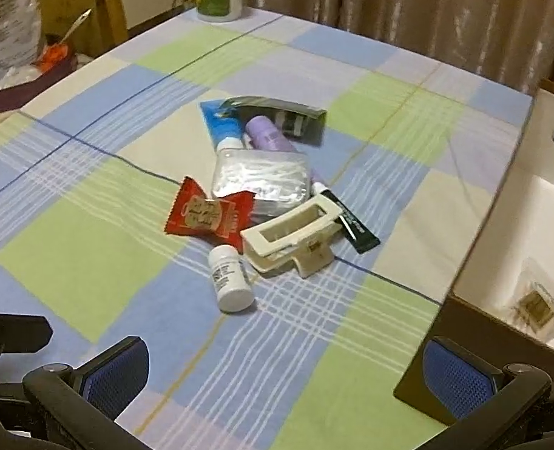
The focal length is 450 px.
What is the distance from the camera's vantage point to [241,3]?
0.719 metres

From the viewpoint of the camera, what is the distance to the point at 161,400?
279 millimetres

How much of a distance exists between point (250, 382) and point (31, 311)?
0.184 meters

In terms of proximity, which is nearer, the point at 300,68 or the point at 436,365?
the point at 436,365

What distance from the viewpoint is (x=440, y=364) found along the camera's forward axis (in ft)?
0.401

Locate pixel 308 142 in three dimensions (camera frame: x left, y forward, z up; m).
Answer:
(-0.034, 0.488, 0.090)

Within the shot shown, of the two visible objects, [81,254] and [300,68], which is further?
[300,68]

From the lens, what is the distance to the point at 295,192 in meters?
0.394

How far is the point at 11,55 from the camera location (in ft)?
3.470

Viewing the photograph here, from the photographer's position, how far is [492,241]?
15.47 inches

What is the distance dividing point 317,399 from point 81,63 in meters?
1.243

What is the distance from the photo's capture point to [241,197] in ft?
1.246

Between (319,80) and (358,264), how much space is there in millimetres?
315

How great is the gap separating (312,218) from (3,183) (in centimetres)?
32.9

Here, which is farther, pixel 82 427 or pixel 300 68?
pixel 300 68

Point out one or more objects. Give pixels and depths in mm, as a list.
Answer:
- white pill bottle (229,278): 324 mm

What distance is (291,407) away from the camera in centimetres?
28.2

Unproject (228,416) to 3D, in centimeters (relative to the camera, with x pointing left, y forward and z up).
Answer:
(3.2, 27.5, -12.4)
